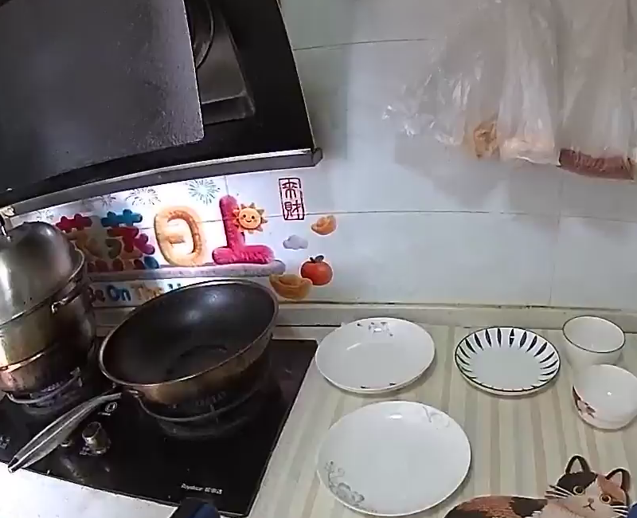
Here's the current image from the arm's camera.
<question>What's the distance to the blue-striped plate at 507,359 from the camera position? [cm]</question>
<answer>around 74.8 centimeters</answer>
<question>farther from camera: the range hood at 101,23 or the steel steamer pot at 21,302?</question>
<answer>the steel steamer pot</answer>
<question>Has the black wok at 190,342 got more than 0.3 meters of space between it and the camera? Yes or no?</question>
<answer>yes</answer>
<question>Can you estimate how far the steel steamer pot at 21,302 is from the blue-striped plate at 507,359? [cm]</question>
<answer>around 82.4 centimeters</answer>
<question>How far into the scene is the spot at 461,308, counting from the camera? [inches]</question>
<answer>around 33.4 inches</answer>
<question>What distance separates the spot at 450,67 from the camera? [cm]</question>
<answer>around 60.4 centimeters</answer>
